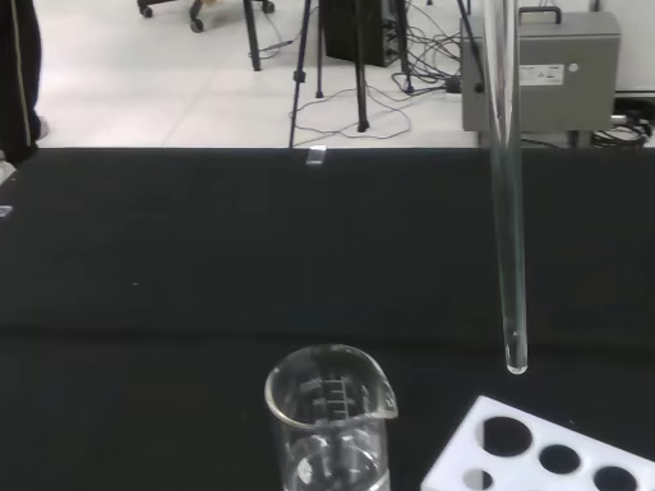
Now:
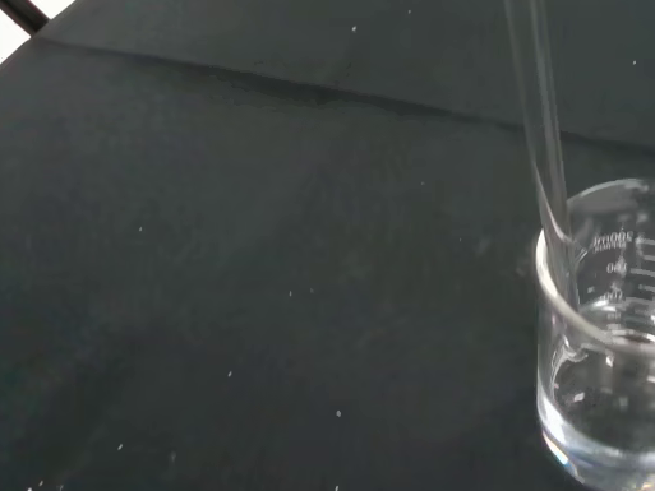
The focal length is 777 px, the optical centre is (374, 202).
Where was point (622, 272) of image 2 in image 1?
[323, 404]
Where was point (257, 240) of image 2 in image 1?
[80, 444]
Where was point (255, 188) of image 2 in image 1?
[73, 408]
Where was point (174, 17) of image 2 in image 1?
out of view
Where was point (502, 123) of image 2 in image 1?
[251, 334]
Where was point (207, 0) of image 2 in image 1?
[12, 277]
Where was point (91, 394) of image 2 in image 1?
out of view
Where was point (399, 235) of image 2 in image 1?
[186, 420]
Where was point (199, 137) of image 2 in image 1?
[22, 380]
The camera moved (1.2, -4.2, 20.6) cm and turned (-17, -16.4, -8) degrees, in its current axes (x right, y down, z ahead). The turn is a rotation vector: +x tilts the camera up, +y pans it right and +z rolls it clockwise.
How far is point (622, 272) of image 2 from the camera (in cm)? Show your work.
Same point in image 1: (323, 404)
Lens distortion: small
Without the rotation = (323, 404) rotated by (17, 16.4, 8) degrees = (536, 177)
Parallax in y = 177 - 272 = -95 px
Pixels from centre = 177 - 202 = -25 px
Depth = (focal length * move down - pixels from centre * move ahead) / parallax = (777 * (-4.2) - (-25) * 20.6) / (-95) = (-3263.4 - (-515)) / (-95) = -2748.4 / (-95) = 28.9 cm
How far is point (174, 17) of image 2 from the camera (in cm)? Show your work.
Same point in image 1: out of view, so can't triangulate
Estimated depth ~ 54.9 cm
